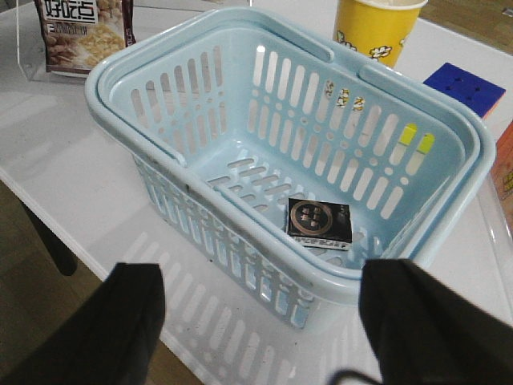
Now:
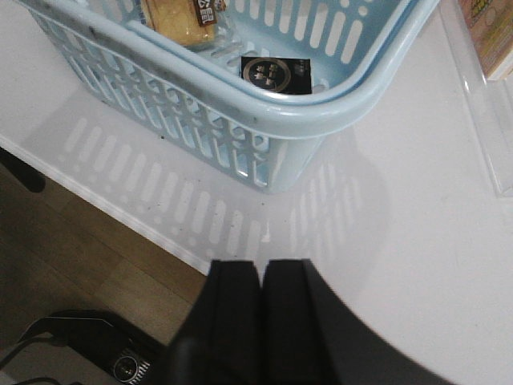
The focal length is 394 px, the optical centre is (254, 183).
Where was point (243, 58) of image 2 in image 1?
[291, 199]
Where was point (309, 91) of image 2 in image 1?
[350, 240]
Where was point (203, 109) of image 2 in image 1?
[260, 257]
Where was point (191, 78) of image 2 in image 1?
[262, 239]
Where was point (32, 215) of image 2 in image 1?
[56, 297]
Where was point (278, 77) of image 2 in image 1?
[321, 220]
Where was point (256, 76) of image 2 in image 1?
[302, 217]
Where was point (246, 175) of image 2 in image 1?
[284, 312]
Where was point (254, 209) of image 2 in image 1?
[286, 347]
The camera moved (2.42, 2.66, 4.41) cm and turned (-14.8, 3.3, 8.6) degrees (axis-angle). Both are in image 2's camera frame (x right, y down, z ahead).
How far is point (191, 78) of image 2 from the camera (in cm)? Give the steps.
In image 1: (262, 239)
Lens distortion: small
With the camera's turn undone = (262, 239) rotated by (14.8, -3.3, -8.6) degrees = (240, 137)
Parallax in y = 137 − 78 = 59 px
Pixels from centre = 137 − 183 = -46 px
Depth = (focal length × move down − pixels from centre × move ahead) / parallax = (394 × 2.66 − (-46) × 4.41) / 59 = (1048.04 − (-202.86)) / 59 = 1250.9 / 59 = 21.2 cm
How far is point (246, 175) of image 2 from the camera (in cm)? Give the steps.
In image 1: (284, 312)
Lens distortion: small
With the camera's turn undone = (284, 312) rotated by (14.8, -3.3, -8.6) degrees = (271, 202)
Parallax in y = 202 − 175 = 27 px
Pixels from centre = 202 − 183 = 19 px
Depth = (focal length × move down − pixels from centre × move ahead) / parallax = (394 × 2.66 − 19 × 4.41) / 27 = (1048.04 − 83.79) / 27 = 964.25 / 27 = 35.7 cm
